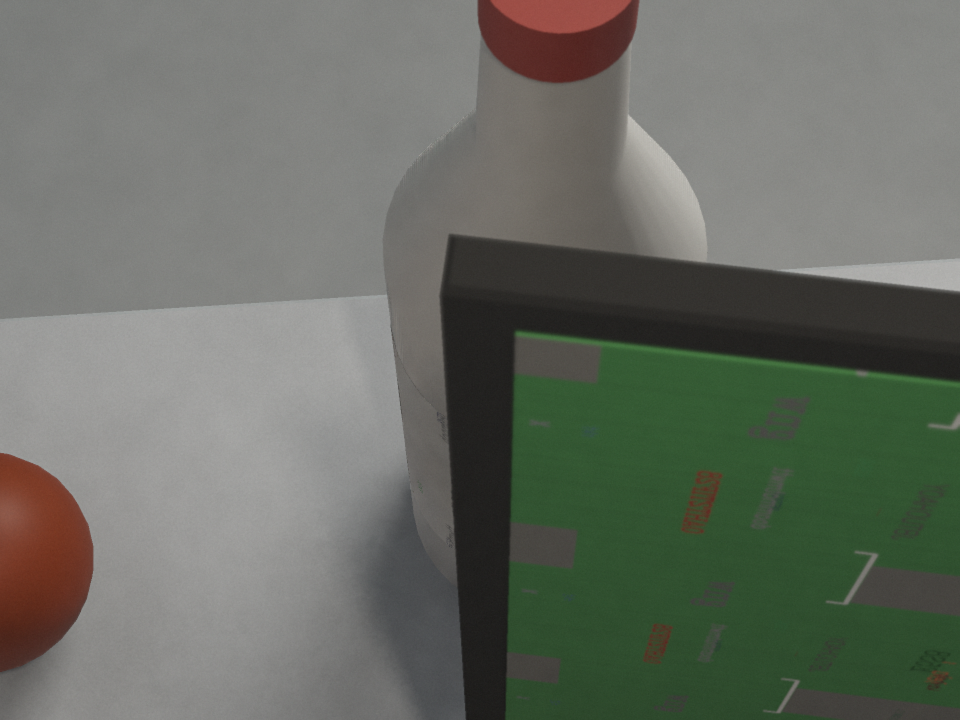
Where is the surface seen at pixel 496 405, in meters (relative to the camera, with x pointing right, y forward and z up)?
(0.002, 0.256, -0.006)

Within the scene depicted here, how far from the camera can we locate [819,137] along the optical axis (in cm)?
171.5

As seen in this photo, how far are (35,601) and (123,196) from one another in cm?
116.9

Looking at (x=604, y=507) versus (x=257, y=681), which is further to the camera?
(x=257, y=681)

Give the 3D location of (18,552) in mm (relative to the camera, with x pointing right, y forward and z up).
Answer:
(-132, 558, -55)

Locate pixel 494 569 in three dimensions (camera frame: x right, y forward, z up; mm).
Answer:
(2, 325, -35)

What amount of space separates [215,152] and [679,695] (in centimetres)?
137.5

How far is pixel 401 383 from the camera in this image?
0.50m

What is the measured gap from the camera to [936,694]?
36.1 cm

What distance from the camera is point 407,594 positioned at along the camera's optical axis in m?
0.61

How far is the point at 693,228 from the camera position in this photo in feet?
1.46

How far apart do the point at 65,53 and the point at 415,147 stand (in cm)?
33.1

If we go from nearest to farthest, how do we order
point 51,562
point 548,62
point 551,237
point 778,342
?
point 778,342 < point 548,62 < point 551,237 < point 51,562

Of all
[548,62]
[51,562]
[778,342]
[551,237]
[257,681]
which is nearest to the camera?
[778,342]

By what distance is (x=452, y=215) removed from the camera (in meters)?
0.42

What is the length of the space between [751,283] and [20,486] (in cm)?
38.4

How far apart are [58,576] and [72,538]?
0.01 metres

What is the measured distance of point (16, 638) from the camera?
0.56 m

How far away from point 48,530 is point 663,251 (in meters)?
0.23

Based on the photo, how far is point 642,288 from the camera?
0.738ft

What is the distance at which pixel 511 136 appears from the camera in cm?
38.3

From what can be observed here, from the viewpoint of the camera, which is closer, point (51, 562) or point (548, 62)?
point (548, 62)
